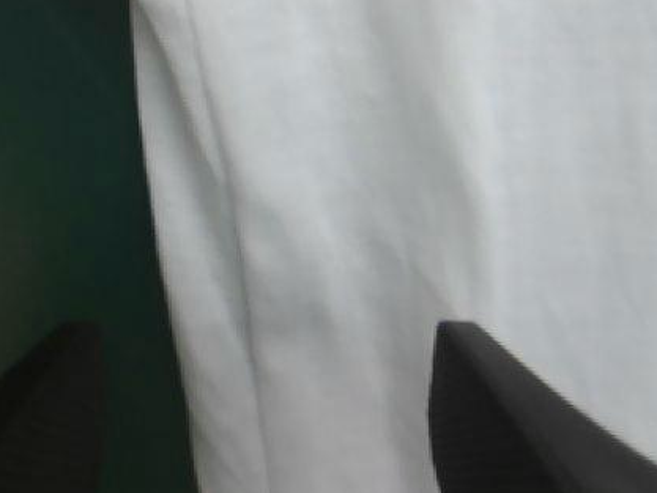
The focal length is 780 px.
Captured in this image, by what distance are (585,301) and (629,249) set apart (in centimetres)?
1.3

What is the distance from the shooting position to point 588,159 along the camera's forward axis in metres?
0.15

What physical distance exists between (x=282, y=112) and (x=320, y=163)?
0.040 feet

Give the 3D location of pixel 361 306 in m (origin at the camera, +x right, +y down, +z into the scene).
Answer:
(0.006, 0.012, 0.156)

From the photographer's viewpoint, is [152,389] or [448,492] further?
[152,389]

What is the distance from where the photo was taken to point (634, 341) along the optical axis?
162 mm

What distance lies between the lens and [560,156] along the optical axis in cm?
15.2

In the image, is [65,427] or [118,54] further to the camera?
[118,54]

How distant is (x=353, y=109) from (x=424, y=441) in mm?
70

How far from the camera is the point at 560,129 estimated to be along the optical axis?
151 mm

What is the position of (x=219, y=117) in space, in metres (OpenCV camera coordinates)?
(-0.020, -0.024, 0.143)

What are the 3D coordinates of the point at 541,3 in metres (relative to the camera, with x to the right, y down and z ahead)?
(0.039, -0.045, 0.144)

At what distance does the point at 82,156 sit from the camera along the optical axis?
14.6 centimetres

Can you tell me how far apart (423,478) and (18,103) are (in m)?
0.11

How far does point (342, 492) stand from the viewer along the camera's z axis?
0.16 metres

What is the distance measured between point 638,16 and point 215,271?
0.09 m

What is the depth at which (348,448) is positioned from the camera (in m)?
0.17

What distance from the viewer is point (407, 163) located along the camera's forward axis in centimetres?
15.1

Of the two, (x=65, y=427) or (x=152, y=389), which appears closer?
(x=65, y=427)

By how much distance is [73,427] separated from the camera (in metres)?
0.10
